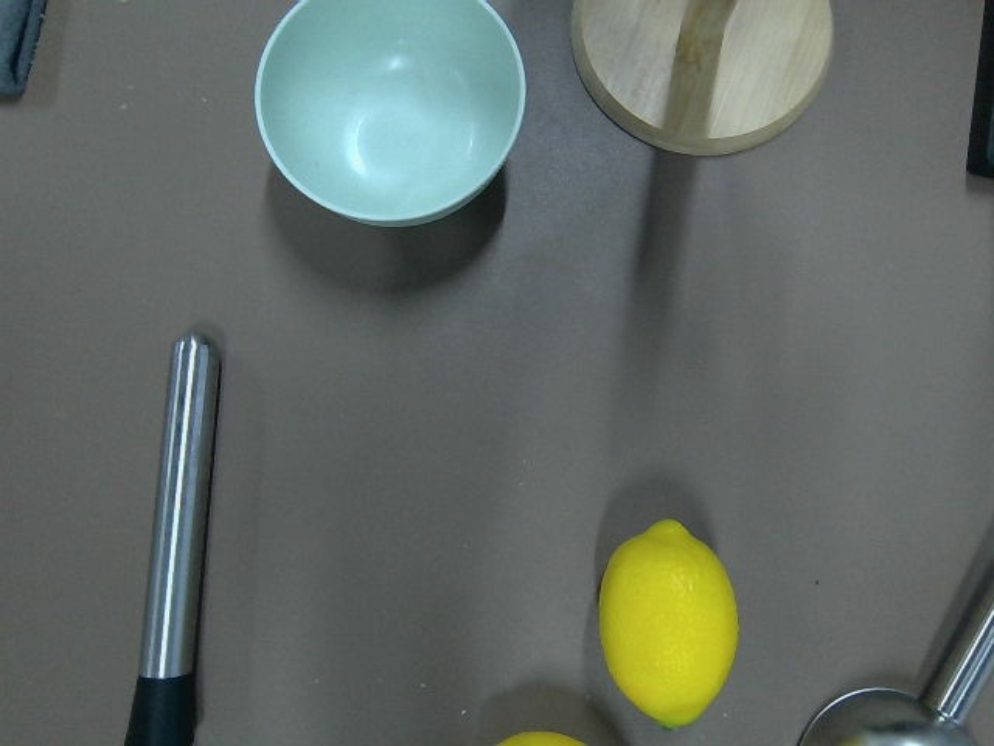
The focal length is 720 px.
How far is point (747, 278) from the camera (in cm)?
39.8
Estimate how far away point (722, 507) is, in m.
0.38
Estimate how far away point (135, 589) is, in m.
0.38
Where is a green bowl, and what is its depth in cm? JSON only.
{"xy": [387, 109], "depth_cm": 40.6}
